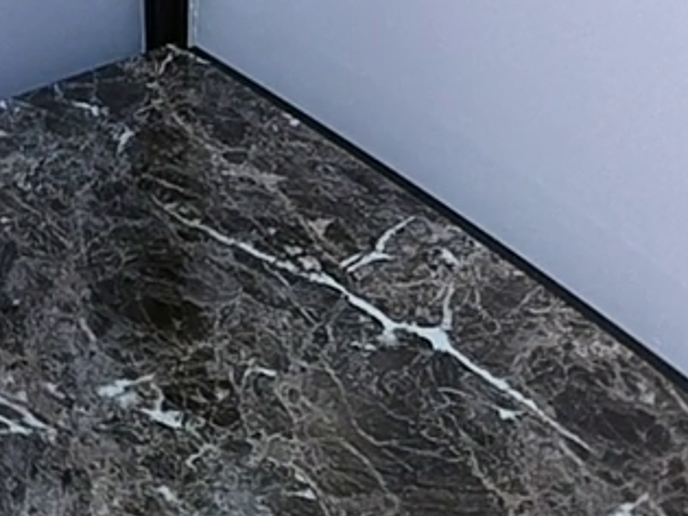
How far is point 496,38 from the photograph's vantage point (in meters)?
0.436

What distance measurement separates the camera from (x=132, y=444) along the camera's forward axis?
319 millimetres

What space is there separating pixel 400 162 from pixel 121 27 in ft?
0.947

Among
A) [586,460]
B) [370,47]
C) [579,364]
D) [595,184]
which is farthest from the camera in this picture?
[370,47]

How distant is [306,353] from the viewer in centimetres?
37.7

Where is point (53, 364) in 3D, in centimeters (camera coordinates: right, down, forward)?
(-14.1, 5.3, 34.5)

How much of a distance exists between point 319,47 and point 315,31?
0.012m

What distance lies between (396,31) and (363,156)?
0.332 feet

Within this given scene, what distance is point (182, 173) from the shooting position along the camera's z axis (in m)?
0.472

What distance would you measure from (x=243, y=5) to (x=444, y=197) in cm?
23.3

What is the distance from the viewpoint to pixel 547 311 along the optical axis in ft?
1.396

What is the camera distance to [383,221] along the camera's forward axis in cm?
46.4

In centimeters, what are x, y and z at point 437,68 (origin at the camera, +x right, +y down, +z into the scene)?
(6.3, -12.2, 47.8)

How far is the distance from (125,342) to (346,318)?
0.117 meters

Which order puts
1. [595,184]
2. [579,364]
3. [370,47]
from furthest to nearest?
[370,47] > [595,184] > [579,364]

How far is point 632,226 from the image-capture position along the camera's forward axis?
1.382 feet

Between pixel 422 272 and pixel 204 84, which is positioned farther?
pixel 204 84

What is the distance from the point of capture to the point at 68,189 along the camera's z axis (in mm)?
446

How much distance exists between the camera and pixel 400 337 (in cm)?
39.4

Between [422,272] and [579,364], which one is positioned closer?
[579,364]

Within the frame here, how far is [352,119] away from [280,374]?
25.0 cm

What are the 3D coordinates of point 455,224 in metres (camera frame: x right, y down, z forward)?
(0.075, -0.022, 0.503)
